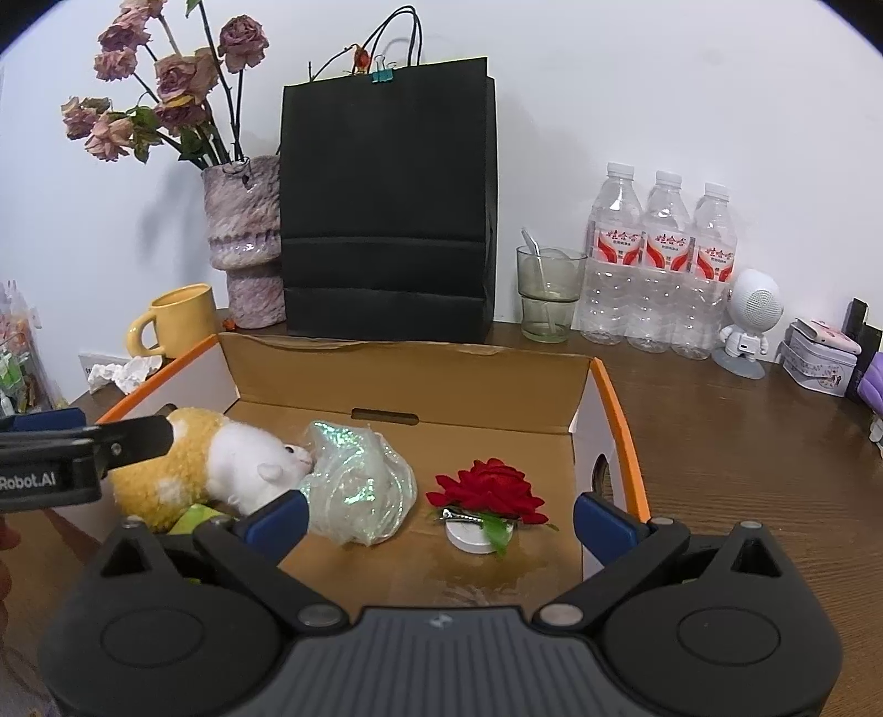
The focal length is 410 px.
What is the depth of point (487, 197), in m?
0.378
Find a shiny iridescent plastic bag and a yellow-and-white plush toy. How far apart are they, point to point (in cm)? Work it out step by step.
Shiny iridescent plastic bag: pixel (359, 486), depth ≈ 20.7 cm
Yellow-and-white plush toy: pixel (221, 464), depth ≈ 22.6 cm
Difference in the image plane ≈ 9.4 cm
Depth difference = 22.6 - 20.7 = 1.9 cm
Total distance = √(difference in the image plane² + depth difference²) = √(9.4² + 1.9²) = 9.6 cm
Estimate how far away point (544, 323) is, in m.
0.479
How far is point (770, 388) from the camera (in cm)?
39.8
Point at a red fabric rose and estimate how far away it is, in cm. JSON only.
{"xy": [486, 491], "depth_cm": 21.0}
